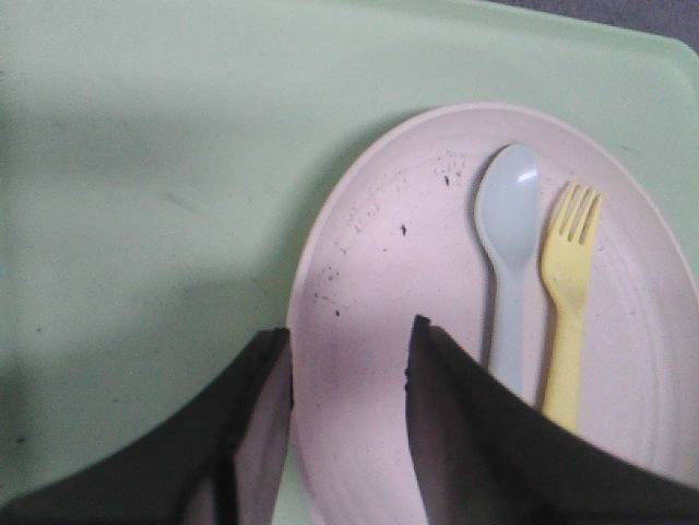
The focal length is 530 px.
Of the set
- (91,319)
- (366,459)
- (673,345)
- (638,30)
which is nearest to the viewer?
(91,319)

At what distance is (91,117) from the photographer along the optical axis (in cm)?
16.9

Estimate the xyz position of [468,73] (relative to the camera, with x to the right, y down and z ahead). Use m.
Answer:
(0.054, -0.076, 0.248)

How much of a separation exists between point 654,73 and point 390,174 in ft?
0.72

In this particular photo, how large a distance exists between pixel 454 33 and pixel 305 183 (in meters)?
0.11

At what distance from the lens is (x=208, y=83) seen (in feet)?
0.62

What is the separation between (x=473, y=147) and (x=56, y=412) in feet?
0.57

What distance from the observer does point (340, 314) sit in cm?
18.7

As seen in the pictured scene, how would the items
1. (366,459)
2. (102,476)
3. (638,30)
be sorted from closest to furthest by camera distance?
(102,476) → (366,459) → (638,30)

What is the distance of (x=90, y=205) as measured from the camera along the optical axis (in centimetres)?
16.3

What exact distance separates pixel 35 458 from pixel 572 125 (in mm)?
266

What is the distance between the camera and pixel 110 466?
0.217ft

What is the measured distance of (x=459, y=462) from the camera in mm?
83

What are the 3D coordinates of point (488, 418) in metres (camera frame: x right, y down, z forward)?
(0.020, 0.026, 0.078)

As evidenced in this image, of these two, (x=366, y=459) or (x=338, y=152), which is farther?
(x=338, y=152)

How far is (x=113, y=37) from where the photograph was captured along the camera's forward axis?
0.18 meters

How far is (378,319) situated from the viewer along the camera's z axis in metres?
0.20

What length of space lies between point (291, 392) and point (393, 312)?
8.4cm

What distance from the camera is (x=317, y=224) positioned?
0.17m

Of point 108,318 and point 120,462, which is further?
point 108,318

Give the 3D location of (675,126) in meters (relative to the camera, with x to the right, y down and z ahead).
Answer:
(0.194, -0.067, 0.322)

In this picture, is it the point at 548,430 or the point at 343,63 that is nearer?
the point at 548,430

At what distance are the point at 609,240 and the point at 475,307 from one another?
83mm
